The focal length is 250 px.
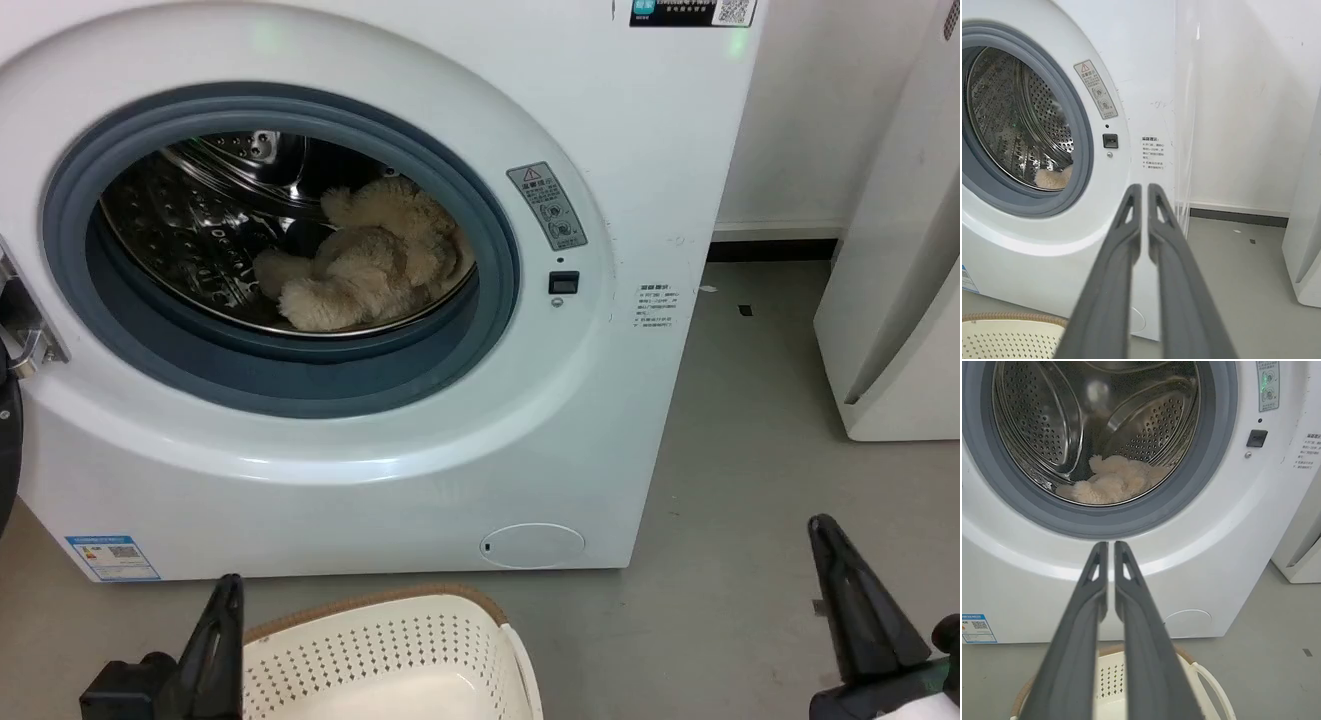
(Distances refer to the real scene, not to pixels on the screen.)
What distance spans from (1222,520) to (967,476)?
38.2 centimetres

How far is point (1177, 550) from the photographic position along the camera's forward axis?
0.432 metres

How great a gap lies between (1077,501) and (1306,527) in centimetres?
65.7

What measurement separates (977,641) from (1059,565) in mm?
290

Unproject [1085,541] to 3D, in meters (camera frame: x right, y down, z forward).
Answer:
(-0.094, 0.003, 0.399)

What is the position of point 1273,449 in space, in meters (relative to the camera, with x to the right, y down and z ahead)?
(0.177, -0.123, 0.343)

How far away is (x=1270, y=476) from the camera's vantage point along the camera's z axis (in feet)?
1.167

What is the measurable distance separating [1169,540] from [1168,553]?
28mm

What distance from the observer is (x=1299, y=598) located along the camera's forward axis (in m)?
0.783

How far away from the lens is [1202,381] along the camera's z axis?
0.983 feet

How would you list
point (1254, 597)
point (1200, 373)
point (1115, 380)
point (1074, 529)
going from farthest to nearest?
1. point (1254, 597)
2. point (1115, 380)
3. point (1074, 529)
4. point (1200, 373)

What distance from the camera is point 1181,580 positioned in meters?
0.456

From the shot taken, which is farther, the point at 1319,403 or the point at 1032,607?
the point at 1032,607

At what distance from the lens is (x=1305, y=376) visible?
0.914 ft

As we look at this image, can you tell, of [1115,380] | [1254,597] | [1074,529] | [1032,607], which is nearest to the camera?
[1074,529]

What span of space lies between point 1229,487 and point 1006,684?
0.569 metres

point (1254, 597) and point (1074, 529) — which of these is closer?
point (1074, 529)

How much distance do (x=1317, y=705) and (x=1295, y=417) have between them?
583 mm

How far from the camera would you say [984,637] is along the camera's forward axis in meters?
0.493

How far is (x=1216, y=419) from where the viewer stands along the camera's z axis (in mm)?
309

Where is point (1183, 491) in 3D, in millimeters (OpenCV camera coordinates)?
(60, -72, 366)

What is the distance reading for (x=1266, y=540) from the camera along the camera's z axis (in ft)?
1.393

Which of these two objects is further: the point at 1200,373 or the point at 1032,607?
the point at 1032,607
